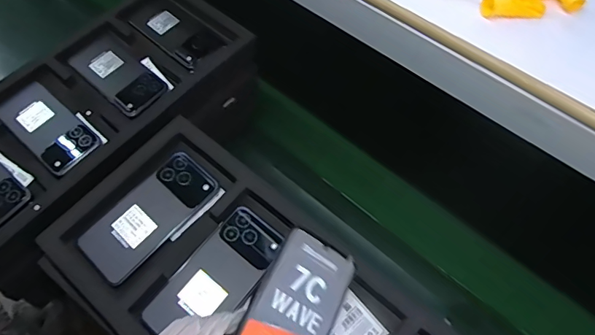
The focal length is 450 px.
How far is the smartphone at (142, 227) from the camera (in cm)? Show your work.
Edge pixels: (93, 264), (204, 170)
Physical span parallel to the image plane ~ 16.8 cm
Span in pixels = sqrt((204 - 93)**2 + (264 - 170)**2) = 145 px
Distance = focal length * physical span / span in pixels = 450 * 16.8 / 145 = 52.1 cm
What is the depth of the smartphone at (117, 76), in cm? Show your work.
Edge pixels: (85, 47), (149, 105)
Physical span parallel to the image plane ~ 12.9 cm
Span in pixels = sqrt((149 - 85)**2 + (105 - 47)**2) = 86 px
Distance = focal length * physical span / span in pixels = 450 * 12.9 / 86 = 67.5 cm
